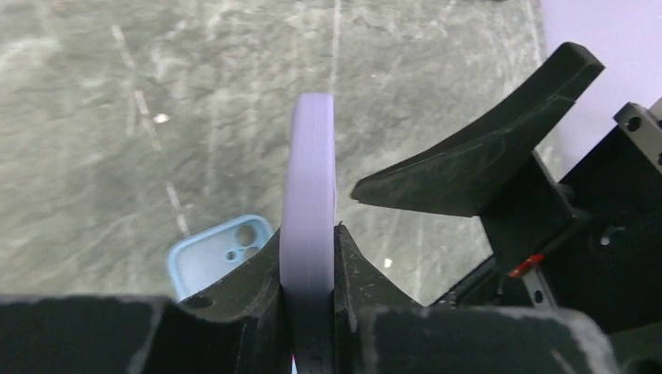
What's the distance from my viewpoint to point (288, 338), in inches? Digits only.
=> 3.9
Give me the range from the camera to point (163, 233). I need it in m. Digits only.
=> 0.263
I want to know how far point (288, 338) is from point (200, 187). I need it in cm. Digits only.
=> 19.9
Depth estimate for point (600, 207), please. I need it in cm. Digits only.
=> 16.8
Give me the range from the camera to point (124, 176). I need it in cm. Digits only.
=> 24.8
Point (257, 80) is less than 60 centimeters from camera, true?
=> yes
